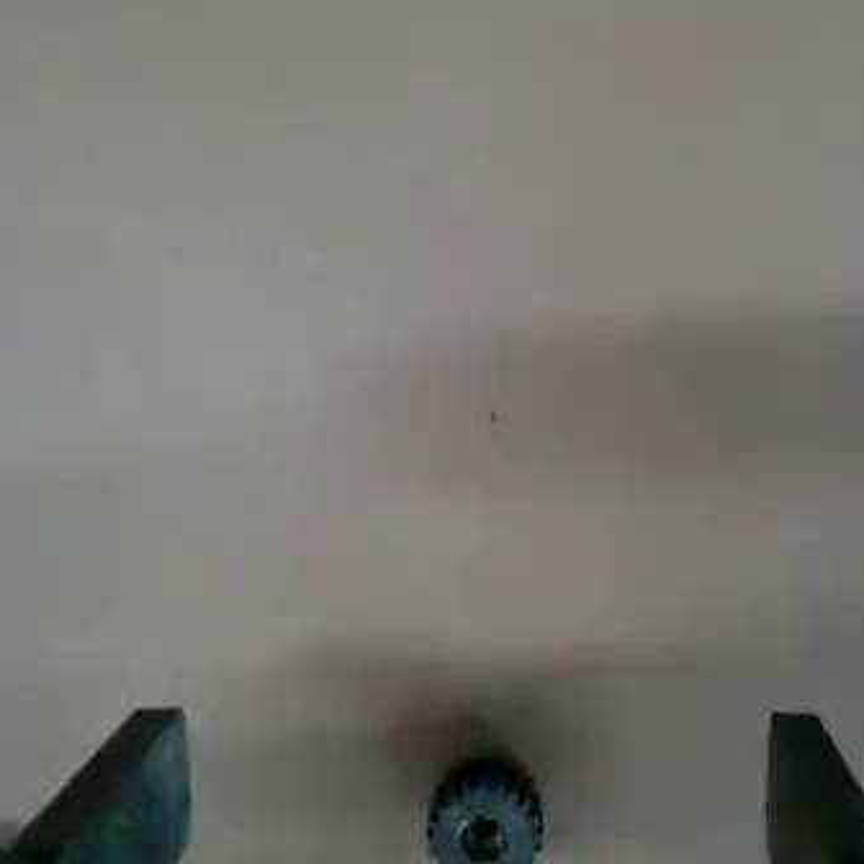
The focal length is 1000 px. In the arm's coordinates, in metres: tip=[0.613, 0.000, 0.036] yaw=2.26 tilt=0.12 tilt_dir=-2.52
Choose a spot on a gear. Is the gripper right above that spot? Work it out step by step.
Gear: at (482, 824)
Where the gripper would land: (496, 665)
Error right in the image: about -0.003 m
Error up in the image: about -0.029 m
Image right, in the arm's axes = (cos(yaw), sin(yaw)) = (cos(2.26), sin(2.26)) = (-0.636, 0.772)
Image up, in the arm's axes = (-sin(yaw), cos(yaw)) = (-0.772, -0.636)
Move = error right * image right + error up * image up = -0.003 * (-0.636, 0.772) + (-0.029) * (-0.772, -0.636) = (0.024, 0.016) m
Target = tip + move = (0.613, 0.000) + (0.024, 0.016) = (0.637, 0.016) m
Length of the move = sqrt(0.024^2 + 0.016^2) = 0.029 m
Lined up (within 0.02 m)? 0.029 >= 0.02, so no
